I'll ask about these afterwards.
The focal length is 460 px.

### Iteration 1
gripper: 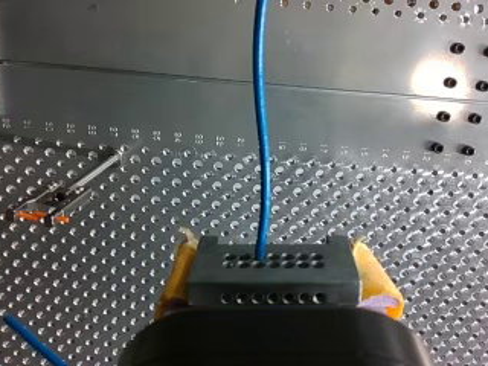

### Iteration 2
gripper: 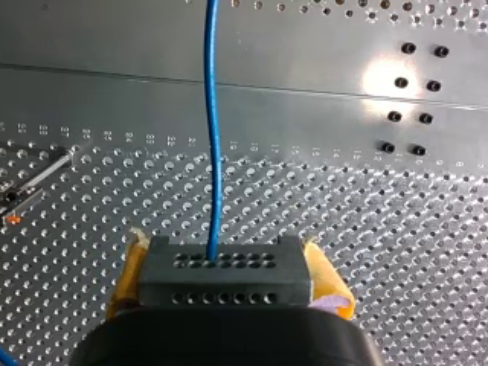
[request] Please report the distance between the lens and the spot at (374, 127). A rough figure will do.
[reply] 444 mm.
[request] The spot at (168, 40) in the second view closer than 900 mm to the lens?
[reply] Yep.
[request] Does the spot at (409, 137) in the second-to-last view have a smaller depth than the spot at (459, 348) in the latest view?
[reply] Yep.
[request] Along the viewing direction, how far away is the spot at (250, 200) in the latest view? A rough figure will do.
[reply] 457 mm.
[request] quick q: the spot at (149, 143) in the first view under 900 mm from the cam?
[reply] Yep.
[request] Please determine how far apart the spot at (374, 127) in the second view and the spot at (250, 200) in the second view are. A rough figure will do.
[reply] 136 mm.
